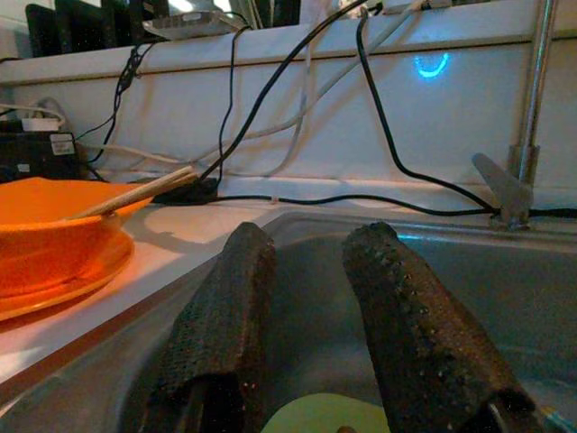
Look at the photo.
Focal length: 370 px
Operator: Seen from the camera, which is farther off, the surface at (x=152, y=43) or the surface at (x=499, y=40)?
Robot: The surface at (x=152, y=43) is the farther one.
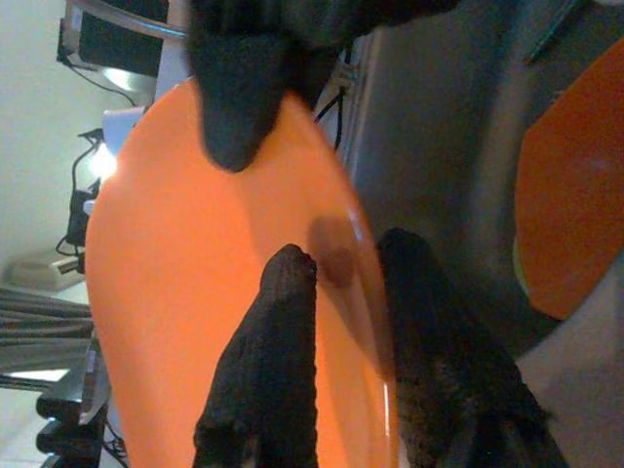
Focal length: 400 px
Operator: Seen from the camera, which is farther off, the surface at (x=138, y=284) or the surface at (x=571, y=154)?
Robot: The surface at (x=571, y=154) is the farther one.
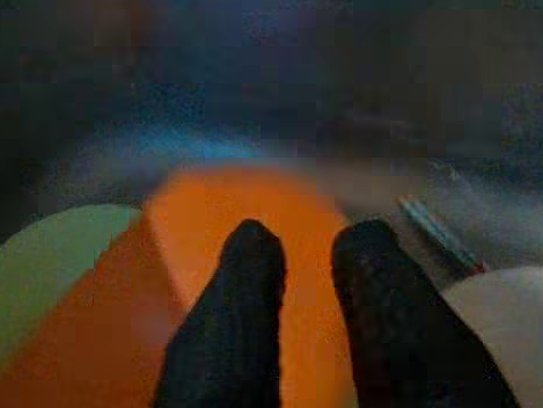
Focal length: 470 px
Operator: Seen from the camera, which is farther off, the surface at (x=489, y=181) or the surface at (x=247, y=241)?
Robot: The surface at (x=489, y=181) is the farther one.
